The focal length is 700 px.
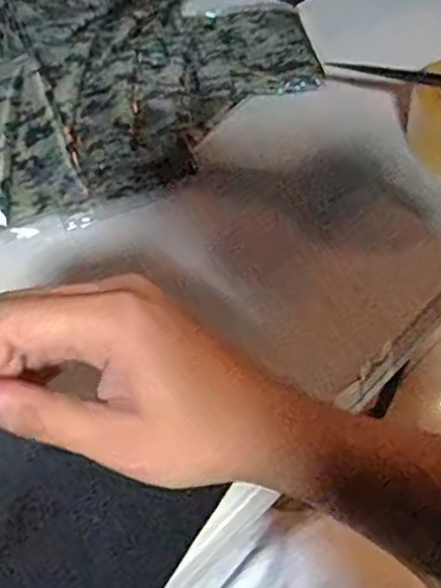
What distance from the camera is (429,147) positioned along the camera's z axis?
23.22 inches

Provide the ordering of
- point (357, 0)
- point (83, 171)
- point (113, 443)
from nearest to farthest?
point (113, 443) < point (83, 171) < point (357, 0)

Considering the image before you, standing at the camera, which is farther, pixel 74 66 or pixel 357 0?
pixel 357 0

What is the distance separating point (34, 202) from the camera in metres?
0.559

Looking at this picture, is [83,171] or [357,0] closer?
[83,171]

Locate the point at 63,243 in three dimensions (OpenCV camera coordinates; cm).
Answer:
(-12.5, -4.1, 56.5)

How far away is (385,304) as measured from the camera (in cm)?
57.1

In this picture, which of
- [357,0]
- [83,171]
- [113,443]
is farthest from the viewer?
[357,0]

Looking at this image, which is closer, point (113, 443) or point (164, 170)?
point (113, 443)

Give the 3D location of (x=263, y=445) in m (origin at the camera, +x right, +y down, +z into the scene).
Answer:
(0.018, 0.064, 0.293)

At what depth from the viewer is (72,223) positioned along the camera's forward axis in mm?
569

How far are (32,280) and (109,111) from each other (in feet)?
0.502

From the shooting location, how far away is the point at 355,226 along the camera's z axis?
0.583m

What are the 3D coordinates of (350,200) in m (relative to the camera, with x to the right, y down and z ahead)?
(0.110, -0.079, 0.585)

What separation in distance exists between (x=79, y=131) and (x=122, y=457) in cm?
36.2

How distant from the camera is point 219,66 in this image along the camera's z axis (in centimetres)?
66.3

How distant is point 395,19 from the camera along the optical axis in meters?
0.825

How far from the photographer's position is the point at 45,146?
558 millimetres

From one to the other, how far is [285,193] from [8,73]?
24.0 cm

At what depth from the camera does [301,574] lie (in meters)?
0.540

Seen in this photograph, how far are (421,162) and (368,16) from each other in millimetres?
334

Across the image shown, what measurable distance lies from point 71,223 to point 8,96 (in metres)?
0.108

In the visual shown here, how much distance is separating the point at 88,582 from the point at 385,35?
733 mm
